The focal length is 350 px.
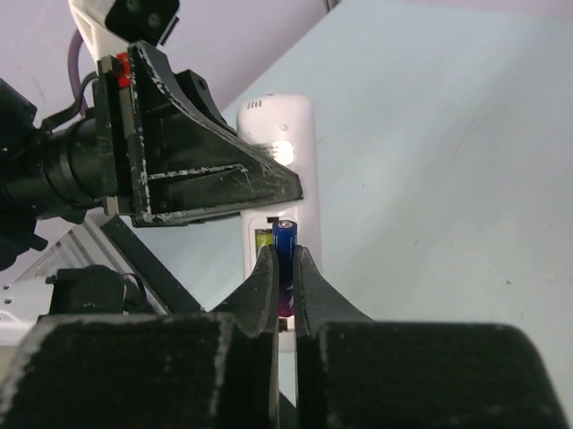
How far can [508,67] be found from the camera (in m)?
0.524

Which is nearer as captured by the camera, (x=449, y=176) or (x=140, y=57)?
(x=140, y=57)

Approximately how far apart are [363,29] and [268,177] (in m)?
0.646

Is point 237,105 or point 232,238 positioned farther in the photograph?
point 237,105

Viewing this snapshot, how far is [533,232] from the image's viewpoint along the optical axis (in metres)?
0.392

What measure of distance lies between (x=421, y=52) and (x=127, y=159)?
0.578 m

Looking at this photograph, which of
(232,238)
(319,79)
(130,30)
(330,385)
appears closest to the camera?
(330,385)

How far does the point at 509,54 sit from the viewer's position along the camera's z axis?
536 mm

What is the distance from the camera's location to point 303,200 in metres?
0.189

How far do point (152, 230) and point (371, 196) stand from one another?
0.363 meters

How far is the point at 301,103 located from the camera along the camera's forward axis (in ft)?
0.630

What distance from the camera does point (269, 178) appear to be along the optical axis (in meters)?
0.180

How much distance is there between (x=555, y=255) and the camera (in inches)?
14.73

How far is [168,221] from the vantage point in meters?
0.186

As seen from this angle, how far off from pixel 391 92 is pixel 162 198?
0.493m

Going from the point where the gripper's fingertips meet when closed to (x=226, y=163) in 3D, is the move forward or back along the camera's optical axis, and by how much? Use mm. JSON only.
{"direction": "forward", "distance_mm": 37}

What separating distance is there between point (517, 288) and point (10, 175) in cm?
45.7

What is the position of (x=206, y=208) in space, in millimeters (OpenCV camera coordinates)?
(-44, -4, 185)

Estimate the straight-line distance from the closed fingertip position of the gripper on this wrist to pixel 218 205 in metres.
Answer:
0.058

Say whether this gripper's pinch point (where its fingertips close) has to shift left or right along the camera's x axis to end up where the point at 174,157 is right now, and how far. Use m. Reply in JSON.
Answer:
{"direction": "left", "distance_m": 0.064}

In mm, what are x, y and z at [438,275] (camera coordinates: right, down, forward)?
(169, 67, 398)

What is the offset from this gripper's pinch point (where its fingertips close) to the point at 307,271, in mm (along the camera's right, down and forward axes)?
(7, 1, -37)

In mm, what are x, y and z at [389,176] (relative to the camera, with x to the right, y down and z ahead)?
(139, -57, 491)

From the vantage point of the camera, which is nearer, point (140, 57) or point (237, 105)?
point (140, 57)

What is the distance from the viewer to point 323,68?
671 mm

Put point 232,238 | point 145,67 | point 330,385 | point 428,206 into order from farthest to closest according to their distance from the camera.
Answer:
point 232,238 → point 428,206 → point 145,67 → point 330,385

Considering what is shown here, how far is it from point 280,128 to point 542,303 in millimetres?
338
